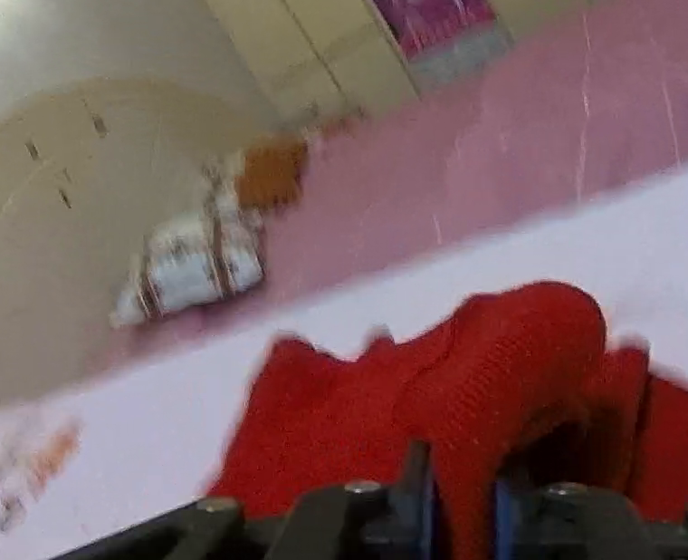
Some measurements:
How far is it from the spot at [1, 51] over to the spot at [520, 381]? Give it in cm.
200.2 centimetres
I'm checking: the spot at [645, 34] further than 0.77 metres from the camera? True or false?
true
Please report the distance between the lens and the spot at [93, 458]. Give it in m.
0.480 metres
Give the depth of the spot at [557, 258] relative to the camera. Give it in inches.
13.2 inches
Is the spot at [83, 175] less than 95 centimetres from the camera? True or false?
false
